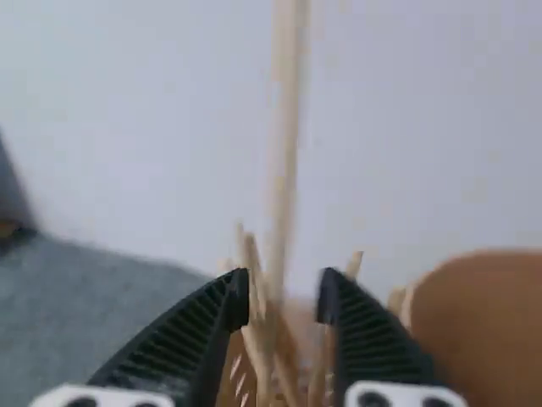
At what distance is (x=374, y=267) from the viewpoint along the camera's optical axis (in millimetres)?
335

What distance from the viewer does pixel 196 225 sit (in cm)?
38.4

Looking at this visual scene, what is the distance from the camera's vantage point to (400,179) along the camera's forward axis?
28.2 centimetres

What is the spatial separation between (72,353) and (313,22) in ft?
1.033

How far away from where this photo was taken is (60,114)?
362 mm

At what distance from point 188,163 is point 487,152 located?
0.236 meters

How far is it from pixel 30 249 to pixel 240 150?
279 millimetres

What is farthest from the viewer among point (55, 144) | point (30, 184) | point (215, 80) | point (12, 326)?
point (30, 184)

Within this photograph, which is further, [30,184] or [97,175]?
[30,184]

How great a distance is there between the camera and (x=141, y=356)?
0.085m

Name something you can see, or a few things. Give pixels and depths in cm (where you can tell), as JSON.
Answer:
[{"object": "blurred wooden chopstick", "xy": [285, 127], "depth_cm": 29.1}, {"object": "cup", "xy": [479, 314]}]

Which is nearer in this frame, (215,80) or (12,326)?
(215,80)

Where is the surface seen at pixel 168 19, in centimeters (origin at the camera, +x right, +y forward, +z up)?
(-8.0, 27.7, 13.3)

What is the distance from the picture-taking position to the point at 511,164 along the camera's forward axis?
0.250 m

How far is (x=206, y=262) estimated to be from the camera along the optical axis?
0.399 m

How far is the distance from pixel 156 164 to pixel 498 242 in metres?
0.293

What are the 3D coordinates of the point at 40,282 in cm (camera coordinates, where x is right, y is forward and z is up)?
(-23.8, 38.1, -7.8)

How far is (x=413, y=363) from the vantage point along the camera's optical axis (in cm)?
8.3
